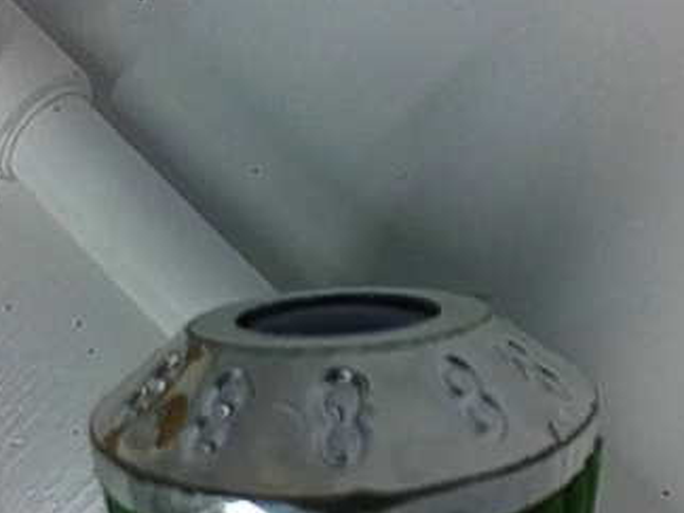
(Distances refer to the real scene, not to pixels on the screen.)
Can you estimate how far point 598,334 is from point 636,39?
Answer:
9.6 centimeters
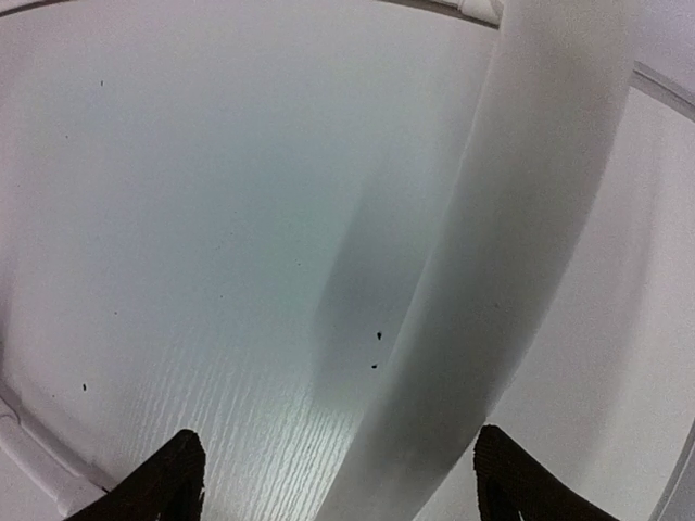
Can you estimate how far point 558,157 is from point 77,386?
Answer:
32.5 centimeters
